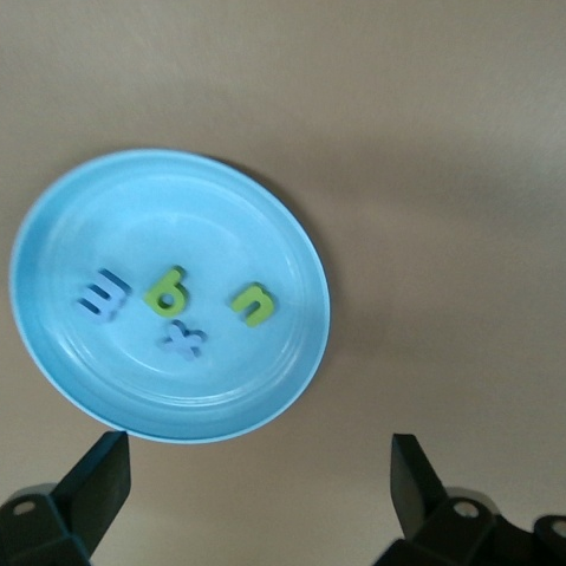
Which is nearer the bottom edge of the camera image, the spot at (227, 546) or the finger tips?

the spot at (227, 546)

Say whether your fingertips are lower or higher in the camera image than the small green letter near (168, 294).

lower

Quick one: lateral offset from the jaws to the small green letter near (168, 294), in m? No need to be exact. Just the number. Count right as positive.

-0.07

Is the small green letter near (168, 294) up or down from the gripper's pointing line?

up

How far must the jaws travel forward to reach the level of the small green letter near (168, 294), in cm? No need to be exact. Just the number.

14

